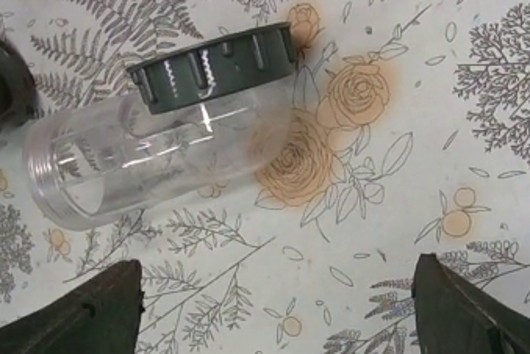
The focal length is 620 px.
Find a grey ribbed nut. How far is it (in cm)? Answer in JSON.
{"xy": [213, 74], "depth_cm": 22.1}
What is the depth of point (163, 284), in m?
0.314
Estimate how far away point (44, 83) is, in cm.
34.0
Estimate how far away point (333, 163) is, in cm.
26.6
